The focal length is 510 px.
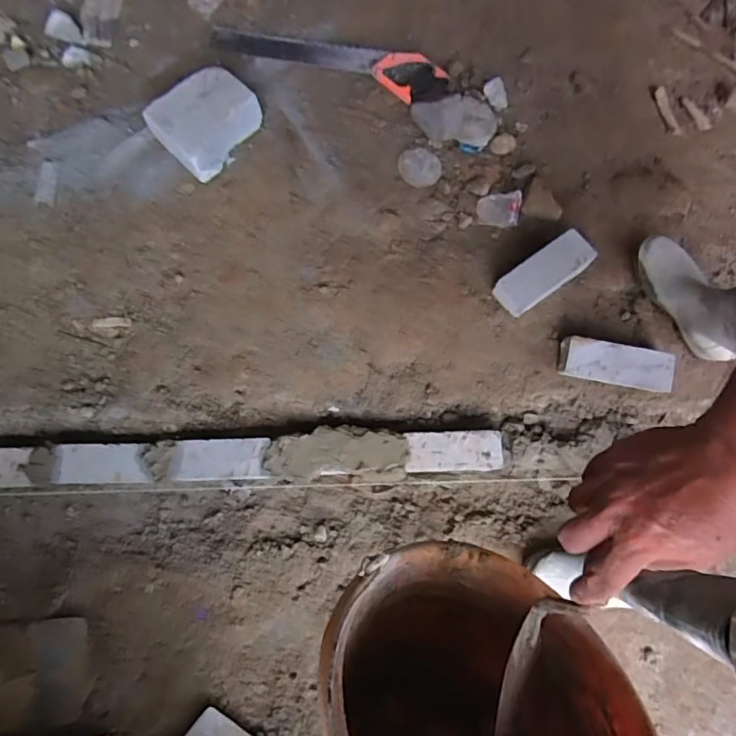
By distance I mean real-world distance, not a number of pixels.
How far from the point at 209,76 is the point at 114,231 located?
1.253 ft

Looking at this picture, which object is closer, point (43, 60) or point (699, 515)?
point (699, 515)

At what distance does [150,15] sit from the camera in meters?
1.22

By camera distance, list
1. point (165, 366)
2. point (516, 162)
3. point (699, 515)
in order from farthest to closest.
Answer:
point (516, 162), point (165, 366), point (699, 515)

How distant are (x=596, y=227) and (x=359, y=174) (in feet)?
1.69

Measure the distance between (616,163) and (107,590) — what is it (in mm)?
1352

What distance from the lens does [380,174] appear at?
1111 millimetres

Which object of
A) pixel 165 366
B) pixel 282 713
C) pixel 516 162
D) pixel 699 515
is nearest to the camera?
pixel 699 515

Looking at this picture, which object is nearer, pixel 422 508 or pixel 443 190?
pixel 422 508

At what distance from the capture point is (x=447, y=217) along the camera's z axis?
1.09m

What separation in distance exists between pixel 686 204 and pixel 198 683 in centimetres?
134.3

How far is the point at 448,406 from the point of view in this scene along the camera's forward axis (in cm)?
102.0

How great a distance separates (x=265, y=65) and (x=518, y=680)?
128.6cm

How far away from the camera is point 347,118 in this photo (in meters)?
1.15

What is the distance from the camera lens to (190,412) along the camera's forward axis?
1.01m

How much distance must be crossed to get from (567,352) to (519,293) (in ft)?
0.49

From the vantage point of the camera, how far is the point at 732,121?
1137mm

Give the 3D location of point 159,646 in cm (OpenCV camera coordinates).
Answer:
(-38.1, 50.9, 92.5)

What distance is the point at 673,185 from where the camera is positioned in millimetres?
1078

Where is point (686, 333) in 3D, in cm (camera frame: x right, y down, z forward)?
(61.1, -6.7, 97.1)

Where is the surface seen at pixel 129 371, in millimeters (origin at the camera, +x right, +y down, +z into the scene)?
(-479, 7, 1017)

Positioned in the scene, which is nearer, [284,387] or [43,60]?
[284,387]

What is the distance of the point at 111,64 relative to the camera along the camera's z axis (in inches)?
46.37
